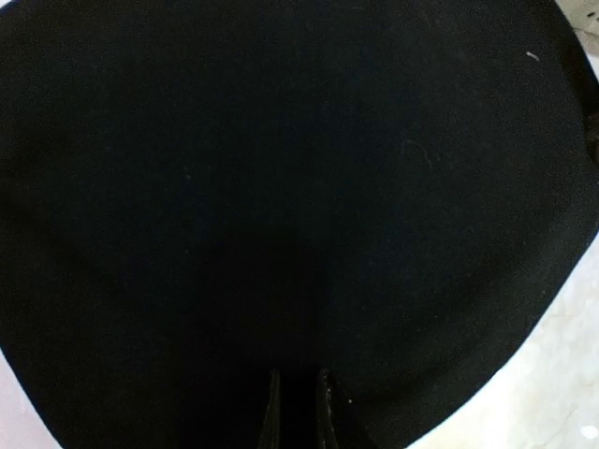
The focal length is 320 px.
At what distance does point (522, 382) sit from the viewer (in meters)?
0.111

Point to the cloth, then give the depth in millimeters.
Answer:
[299, 187], 104 millimeters

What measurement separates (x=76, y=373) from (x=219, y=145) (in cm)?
9.6

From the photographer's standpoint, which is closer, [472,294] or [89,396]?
[89,396]

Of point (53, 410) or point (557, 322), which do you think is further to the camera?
point (557, 322)

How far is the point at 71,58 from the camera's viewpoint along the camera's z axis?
0.326 feet

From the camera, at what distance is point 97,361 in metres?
0.087

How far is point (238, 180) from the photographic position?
10.2 centimetres

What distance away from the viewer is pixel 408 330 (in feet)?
0.335

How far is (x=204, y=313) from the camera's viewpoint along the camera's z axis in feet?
0.310

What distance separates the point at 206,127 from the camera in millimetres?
103

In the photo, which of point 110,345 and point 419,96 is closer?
point 110,345

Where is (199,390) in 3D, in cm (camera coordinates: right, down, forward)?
(-3.2, 5.6, 9.1)

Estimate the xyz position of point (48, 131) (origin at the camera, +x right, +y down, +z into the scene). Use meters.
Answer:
(-0.097, -0.034, 0.094)

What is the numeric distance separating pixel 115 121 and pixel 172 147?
0.085 feet

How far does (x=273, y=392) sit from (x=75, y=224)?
0.085 metres

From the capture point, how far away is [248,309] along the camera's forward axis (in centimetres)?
9.7

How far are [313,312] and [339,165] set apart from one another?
0.050 meters
